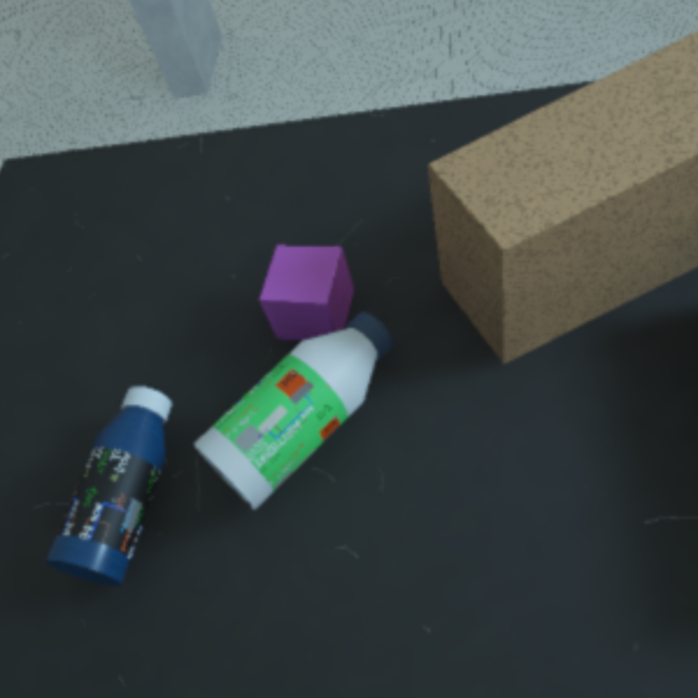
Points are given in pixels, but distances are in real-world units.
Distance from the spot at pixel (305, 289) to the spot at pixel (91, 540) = 202 mm
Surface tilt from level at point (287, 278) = 0°
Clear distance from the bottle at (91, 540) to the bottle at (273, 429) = 26 mm
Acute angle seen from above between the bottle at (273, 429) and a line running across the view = 46°
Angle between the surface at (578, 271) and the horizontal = 90°
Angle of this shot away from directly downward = 35°
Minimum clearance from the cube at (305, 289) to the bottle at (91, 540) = 86 mm
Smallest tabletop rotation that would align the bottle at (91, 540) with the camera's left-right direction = 79°
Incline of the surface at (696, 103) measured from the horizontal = 0°
